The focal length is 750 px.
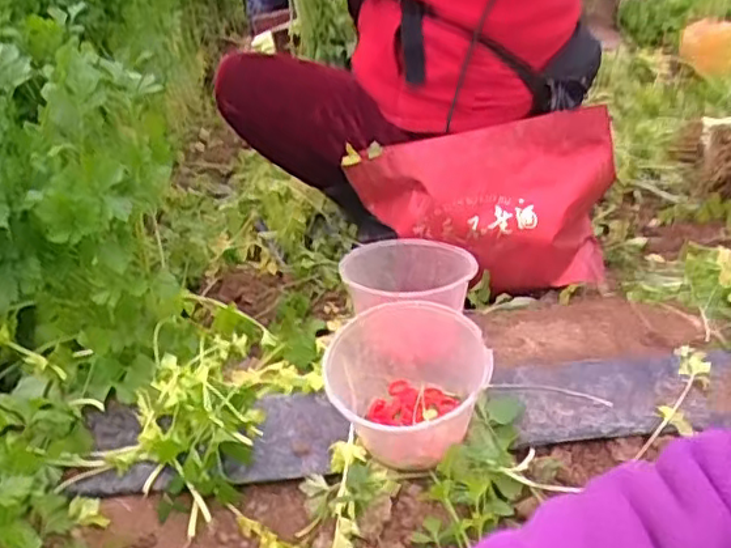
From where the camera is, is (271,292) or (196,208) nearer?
(271,292)

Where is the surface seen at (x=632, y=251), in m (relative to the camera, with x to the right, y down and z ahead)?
(0.463, -0.039, 1.295)

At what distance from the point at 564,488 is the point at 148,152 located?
602mm

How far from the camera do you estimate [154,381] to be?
32.60 inches

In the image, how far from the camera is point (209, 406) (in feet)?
2.540

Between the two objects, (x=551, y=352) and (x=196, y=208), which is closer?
(x=551, y=352)

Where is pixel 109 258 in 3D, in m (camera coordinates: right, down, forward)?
(-0.285, -0.017, 0.830)

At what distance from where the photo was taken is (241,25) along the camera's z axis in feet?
8.893

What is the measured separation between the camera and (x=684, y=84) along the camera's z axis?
232.7cm

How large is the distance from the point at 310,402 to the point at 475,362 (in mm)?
196

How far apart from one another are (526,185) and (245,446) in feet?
1.912

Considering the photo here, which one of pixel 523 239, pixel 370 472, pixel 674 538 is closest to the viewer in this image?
pixel 674 538

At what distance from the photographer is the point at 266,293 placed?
4.042ft

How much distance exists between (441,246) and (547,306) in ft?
0.630

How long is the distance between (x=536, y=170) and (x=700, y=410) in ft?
1.405

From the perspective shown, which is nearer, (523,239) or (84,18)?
(523,239)

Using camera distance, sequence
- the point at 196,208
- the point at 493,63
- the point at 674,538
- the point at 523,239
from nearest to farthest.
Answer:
the point at 674,538, the point at 523,239, the point at 493,63, the point at 196,208

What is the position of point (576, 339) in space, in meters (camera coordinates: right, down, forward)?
(0.254, 0.079, 0.901)

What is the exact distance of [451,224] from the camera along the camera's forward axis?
1.028 meters

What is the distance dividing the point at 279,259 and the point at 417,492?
63.9 cm

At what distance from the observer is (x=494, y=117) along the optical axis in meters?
1.232

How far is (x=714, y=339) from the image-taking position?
887 mm

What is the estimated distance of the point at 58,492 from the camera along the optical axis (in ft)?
2.492
